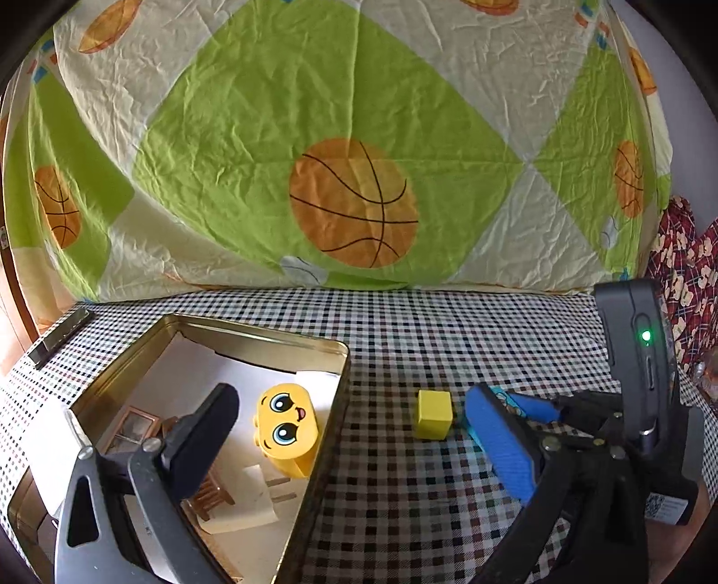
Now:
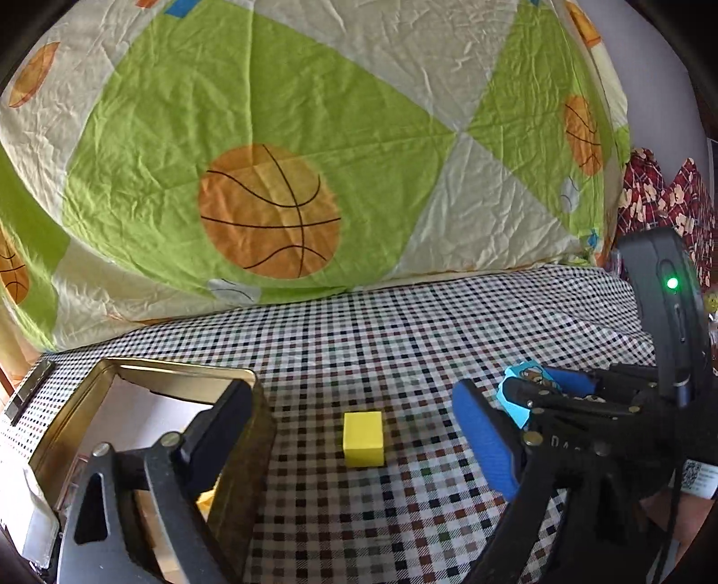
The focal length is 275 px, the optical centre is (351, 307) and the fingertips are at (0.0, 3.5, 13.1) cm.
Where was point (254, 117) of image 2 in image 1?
[355, 114]
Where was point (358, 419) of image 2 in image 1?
[432, 396]
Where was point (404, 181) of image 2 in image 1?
[476, 198]
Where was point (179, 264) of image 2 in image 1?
[257, 236]
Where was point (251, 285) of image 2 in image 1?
[324, 268]
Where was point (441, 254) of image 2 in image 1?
[495, 268]
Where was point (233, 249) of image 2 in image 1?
[316, 231]
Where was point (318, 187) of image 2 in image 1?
[404, 190]
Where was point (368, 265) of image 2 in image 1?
[433, 267]
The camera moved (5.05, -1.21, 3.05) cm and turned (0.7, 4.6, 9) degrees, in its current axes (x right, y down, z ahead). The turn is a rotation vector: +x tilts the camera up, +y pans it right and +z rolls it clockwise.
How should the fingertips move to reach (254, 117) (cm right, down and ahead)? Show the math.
Same point in image 1: (355, 114)
Lens distortion: too large to triangulate
Depth by eye ≈ 21.9 cm
Right of the camera ≈ -9.9 cm
Down from the camera ≈ -19.3 cm
Offset = (right, down, depth) - fingertips = (-9.9, -19.3, 21.9) - (0.0, 3.5, 13.1) = (-9.9, -22.8, 8.8) cm
Between the fingers? no
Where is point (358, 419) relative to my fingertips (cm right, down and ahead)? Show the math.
Same point in image 1: (432, 396)
Lens distortion: too large to triangulate
Depth by eye ≈ 16.7 cm
Right of the camera ≈ 0.5 cm
Down from the camera ≈ 7.3 cm
Offset = (right, down, depth) - fingertips = (0.5, 7.3, 16.7) - (0.0, 3.5, 13.1) = (0.5, 3.8, 3.6) cm
Between the fingers? no
